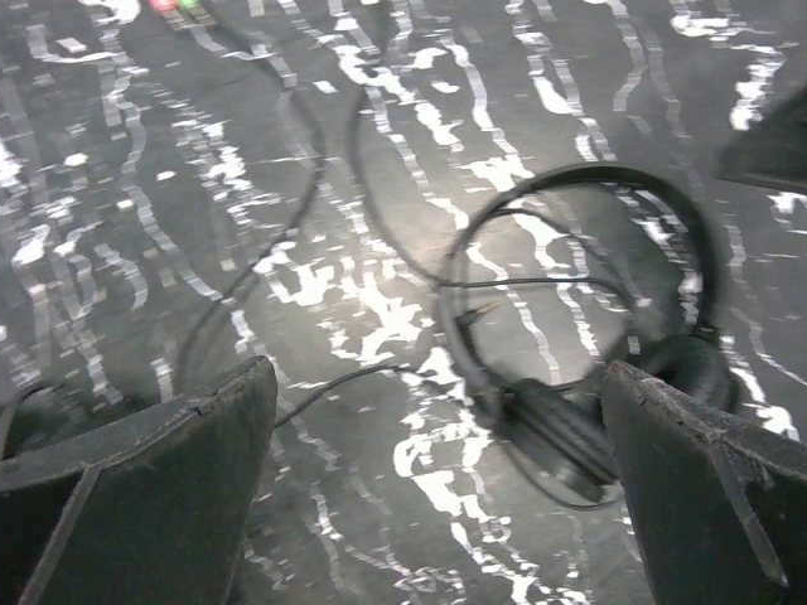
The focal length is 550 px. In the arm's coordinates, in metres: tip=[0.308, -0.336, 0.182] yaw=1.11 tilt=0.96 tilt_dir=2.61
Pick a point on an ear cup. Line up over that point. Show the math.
Ear cup: at (681, 359)
Spot straight below the gripper: (409, 361)
Gap right in the picture ≈ 0.140 m
Gap up in the picture ≈ 0.002 m
Picture right, in the arm's axes = (cos(yaw), sin(yaw)) = (cos(1.11), sin(1.11)) = (0.445, 0.896)
Picture up, in the arm's axes = (-sin(yaw), cos(yaw)) = (-0.896, 0.445)
Move = gap right × picture right + gap up × picture up = 0.140 × (0.445, 0.896) + 0.002 × (-0.896, 0.445) = (0.061, 0.126) m
New position = tip + move = (0.308, -0.336) + (0.061, 0.126) = (0.369, -0.210) m
Distance to move = √(0.061² + 0.126²) = 0.140 m
Lined up to begin with (within 0.02 m)? 0.140 ≥ 0.02, so no
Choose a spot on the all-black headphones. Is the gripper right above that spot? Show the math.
All-black headphones: at (555, 429)
Spot straight below the gripper: (409, 361)
Gap right in the picture ≈ 0.072 m
Gap up in the picture ≈ -0.033 m
Picture right, in the arm's axes = (cos(yaw), sin(yaw)) = (cos(1.11), sin(1.11)) = (0.445, 0.896)
Picture up, in the arm's axes = (-sin(yaw), cos(yaw)) = (-0.896, 0.445)
Move = gap right × picture right + gap up × picture up = 0.072 × (0.445, 0.896) + (-0.033) × (-0.896, 0.445) = (0.062, 0.050) m
New position = tip + move = (0.308, -0.336) + (0.062, 0.050) = (0.370, -0.286) m
Distance to move = √(0.062² + 0.050²) = 0.080 m
Lined up (within 0.02 m)? 0.080 ≥ 0.02, so no
